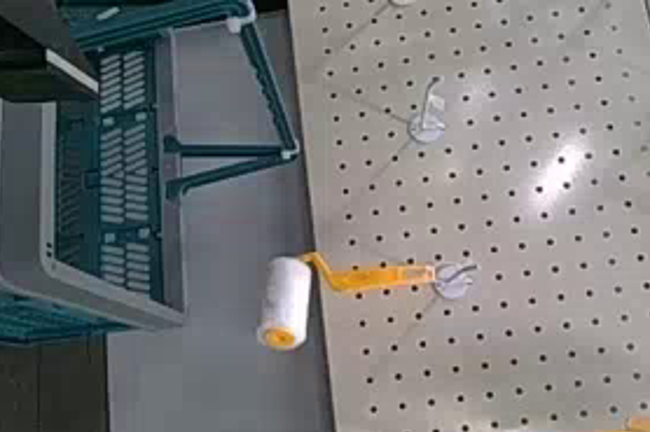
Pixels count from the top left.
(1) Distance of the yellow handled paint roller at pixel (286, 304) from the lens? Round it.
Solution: 44 cm
